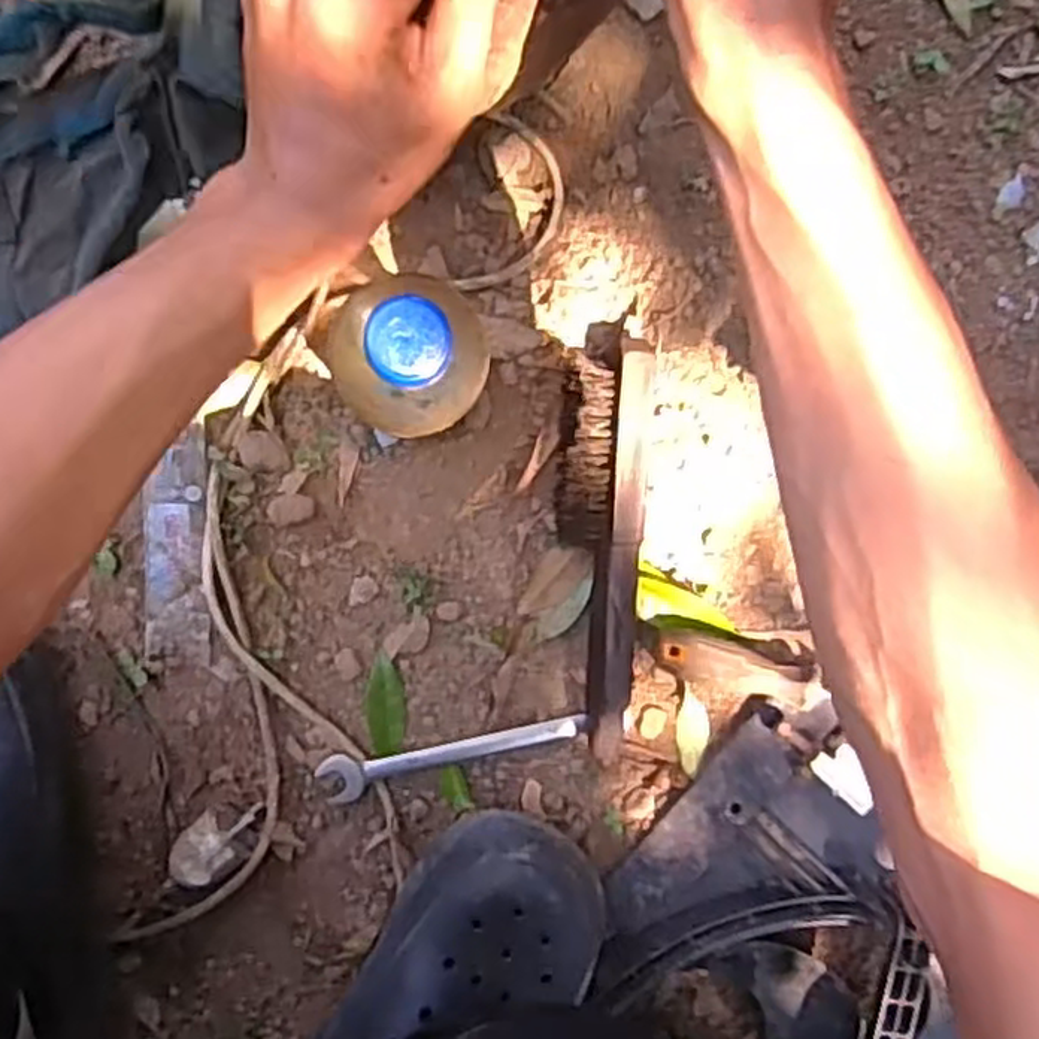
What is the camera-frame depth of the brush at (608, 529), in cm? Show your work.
Opposite edges: (622, 332), (595, 756)
Physical size across the view ≈ 24.9 cm
Apparent size = √((622 − 595)² + (756 − 332)²) = 425 px
Focal length ≈ 1000 px
Depth = focal length × physical size ÷ apparent size = 1000 × 24.9 ÷ 425 = 58.6 cm
